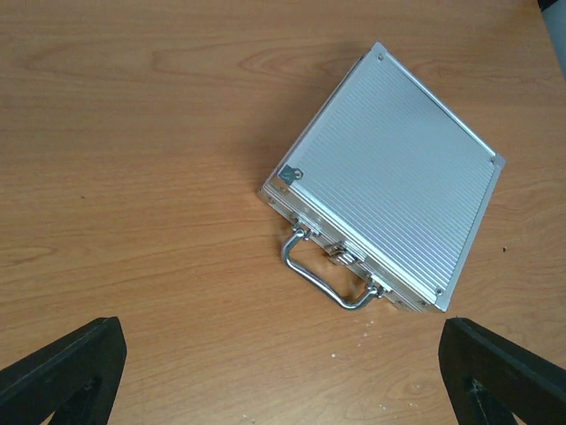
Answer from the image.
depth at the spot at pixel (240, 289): 0.320 metres.
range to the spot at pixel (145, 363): 0.279 metres.
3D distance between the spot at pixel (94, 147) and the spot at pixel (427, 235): 0.318 metres.
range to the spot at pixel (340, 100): 0.333 metres.
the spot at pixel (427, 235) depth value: 0.333 metres.
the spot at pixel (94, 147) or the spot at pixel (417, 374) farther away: The spot at pixel (417, 374).
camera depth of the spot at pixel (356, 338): 0.351 metres.
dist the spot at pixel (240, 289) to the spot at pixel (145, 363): 0.098 metres.
